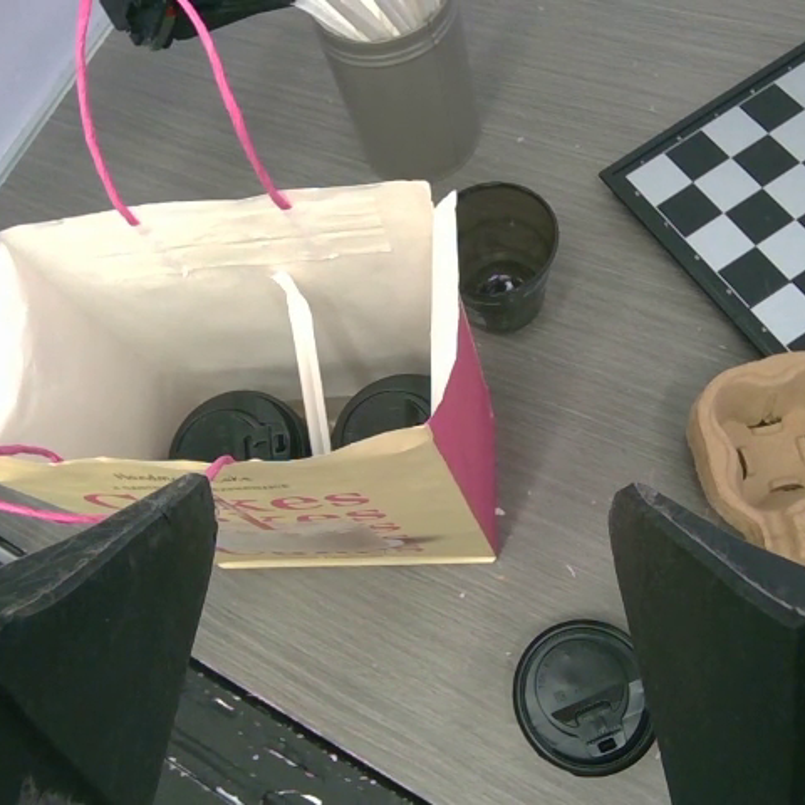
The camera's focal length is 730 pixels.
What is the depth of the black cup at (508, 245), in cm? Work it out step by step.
Physical size ≈ 10.7 cm
Opposite edges: (505, 182), (512, 331)
Apparent size = sqrt((512 - 505)^2 + (331 - 182)^2) = 149 px
Distance from the camera = focal length * physical size / apparent size = 730 * 10.7 / 149 = 52.4 cm
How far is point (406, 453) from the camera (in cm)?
27.8
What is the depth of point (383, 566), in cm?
52.5
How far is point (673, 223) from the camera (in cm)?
54.8
